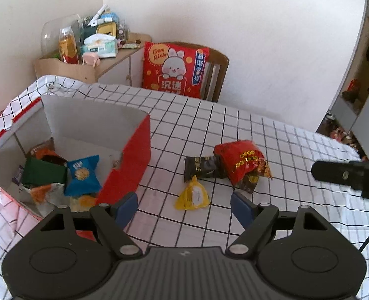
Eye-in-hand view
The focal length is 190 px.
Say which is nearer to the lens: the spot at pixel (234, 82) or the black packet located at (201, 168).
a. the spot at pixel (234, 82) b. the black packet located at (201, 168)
b.
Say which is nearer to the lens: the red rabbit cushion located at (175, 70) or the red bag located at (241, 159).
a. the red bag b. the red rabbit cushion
a.
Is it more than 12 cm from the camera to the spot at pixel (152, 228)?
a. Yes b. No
a.
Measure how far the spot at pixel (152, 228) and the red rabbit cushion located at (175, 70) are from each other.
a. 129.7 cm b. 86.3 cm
b.
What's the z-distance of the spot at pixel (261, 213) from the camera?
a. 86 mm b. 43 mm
a.
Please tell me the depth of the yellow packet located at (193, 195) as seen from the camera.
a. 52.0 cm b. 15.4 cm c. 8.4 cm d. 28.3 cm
d.
